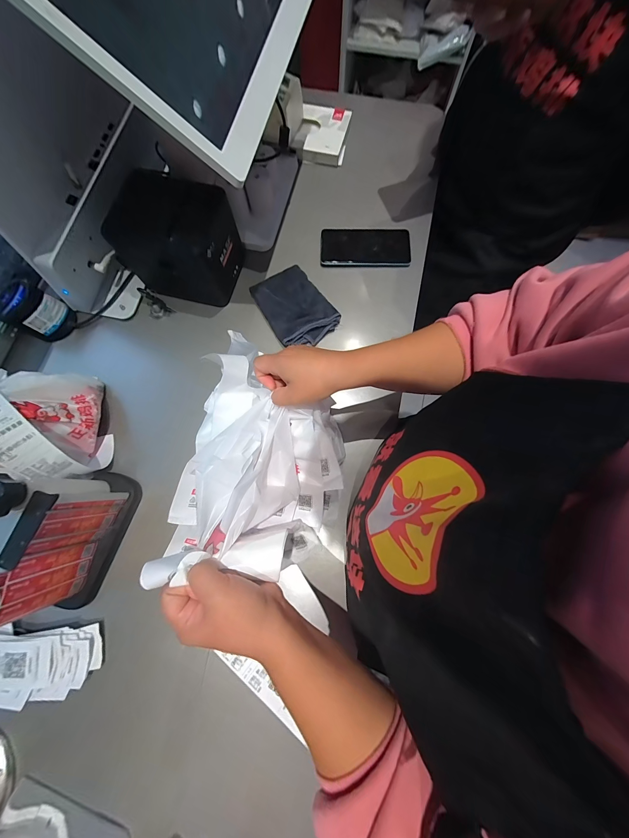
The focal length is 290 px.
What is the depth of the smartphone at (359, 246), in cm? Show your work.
Edge pixels: (320, 248), (410, 248)
Actual size across the view ≈ 16.4 cm
Size in the image = 410 - 320 = 90 px
Distance = focal length × actual size / size in the image = 290 × 16.4 / 90 = 52.8 cm
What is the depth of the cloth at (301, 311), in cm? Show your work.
Edge pixels: (265, 279), (319, 343)
Actual size across the view ≈ 14.3 cm
Size in the image = √((319 - 265)² + (343 - 279)²) = 84 px
Distance = focal length × actual size / size in the image = 290 × 14.3 / 84 = 49.4 cm
